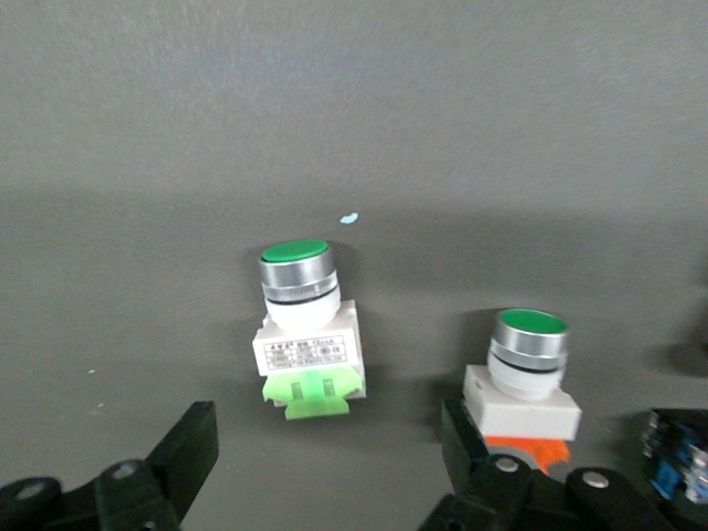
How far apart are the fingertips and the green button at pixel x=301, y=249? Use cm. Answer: Estimated at 7.1 cm.
